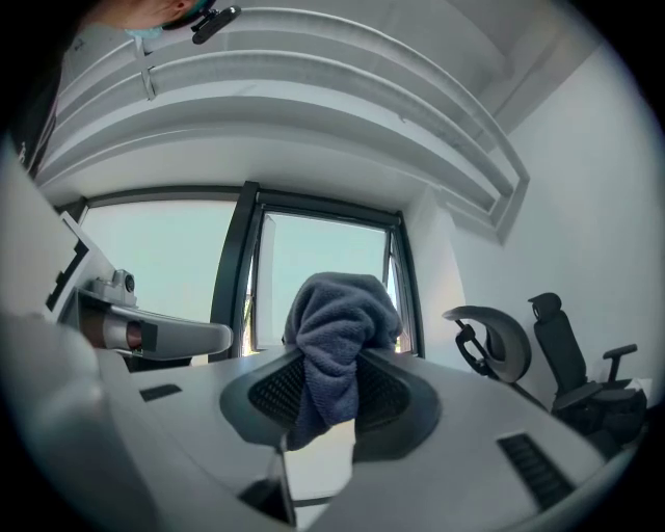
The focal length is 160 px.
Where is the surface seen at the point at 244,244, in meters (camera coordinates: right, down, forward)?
(-0.390, -0.091, 0.633)

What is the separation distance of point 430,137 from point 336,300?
1.125 metres

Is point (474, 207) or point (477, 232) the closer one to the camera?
point (477, 232)

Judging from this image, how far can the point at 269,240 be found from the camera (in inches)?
32.74

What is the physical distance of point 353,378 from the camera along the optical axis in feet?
0.265

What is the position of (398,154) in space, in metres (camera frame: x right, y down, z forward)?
(0.345, -0.591, 0.697)

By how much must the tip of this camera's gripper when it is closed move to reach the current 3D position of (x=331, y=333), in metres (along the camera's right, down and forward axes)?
(0.006, -0.016, -0.025)

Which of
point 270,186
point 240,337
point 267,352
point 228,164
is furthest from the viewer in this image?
point 270,186

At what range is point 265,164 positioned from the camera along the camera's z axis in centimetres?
64.5

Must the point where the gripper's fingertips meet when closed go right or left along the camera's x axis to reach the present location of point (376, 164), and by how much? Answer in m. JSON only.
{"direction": "right", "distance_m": 0.215}

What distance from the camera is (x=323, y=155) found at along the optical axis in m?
0.624

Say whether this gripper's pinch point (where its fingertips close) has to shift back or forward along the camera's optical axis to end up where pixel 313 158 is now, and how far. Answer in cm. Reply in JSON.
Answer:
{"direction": "forward", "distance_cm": 53.1}

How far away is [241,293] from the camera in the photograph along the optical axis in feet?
1.867

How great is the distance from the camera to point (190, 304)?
2.049 feet

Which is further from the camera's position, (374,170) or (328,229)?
(328,229)

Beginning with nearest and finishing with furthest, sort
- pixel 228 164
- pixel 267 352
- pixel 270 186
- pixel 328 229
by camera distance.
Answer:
pixel 267 352
pixel 228 164
pixel 270 186
pixel 328 229

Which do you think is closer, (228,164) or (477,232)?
(228,164)

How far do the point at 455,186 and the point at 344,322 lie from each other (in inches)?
52.24

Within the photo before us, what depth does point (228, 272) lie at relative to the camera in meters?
0.554

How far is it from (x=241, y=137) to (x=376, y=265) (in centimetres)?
101.4

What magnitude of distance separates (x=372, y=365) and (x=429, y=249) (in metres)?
0.829

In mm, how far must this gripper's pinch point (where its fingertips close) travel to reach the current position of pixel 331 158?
764

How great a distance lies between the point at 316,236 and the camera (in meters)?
0.917

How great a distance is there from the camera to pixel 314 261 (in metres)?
0.905

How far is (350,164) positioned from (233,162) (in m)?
0.570

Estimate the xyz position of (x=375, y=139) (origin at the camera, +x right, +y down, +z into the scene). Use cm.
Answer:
(20.3, -60.7, 62.5)

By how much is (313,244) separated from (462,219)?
972 millimetres
